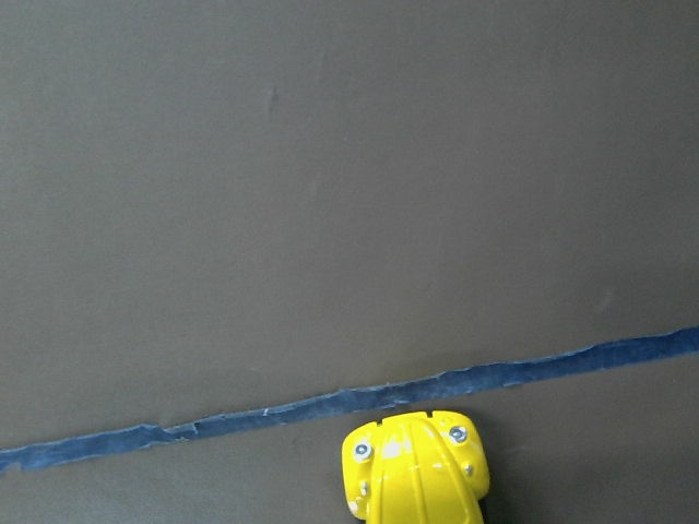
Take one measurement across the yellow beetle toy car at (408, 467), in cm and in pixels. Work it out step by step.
Real size ≈ 4.6 cm
Edge pixels: (343, 467), (487, 467)
Apparent size = 487 − 343 = 144 px
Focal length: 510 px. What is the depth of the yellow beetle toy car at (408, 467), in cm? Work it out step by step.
Depth = focal length × real size ÷ apparent size = 510 × 4.6 ÷ 144 = 16.3 cm
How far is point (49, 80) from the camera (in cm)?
16.5
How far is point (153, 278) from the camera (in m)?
0.175
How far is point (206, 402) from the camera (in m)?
0.182
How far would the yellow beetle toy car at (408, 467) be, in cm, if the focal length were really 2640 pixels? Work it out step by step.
Depth = focal length × real size ÷ apparent size = 2640 × 4.6 ÷ 144 = 84.3 cm
